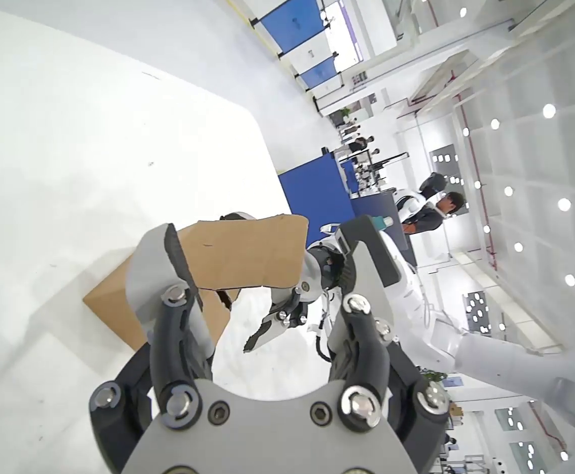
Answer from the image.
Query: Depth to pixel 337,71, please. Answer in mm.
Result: 5659 mm
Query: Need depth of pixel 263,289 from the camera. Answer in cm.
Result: 44.1 cm
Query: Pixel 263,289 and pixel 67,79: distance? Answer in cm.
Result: 38.1 cm
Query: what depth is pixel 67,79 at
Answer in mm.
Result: 208 mm
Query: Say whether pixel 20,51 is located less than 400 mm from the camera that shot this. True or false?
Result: True
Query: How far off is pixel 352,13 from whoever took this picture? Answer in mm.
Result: 5389 mm
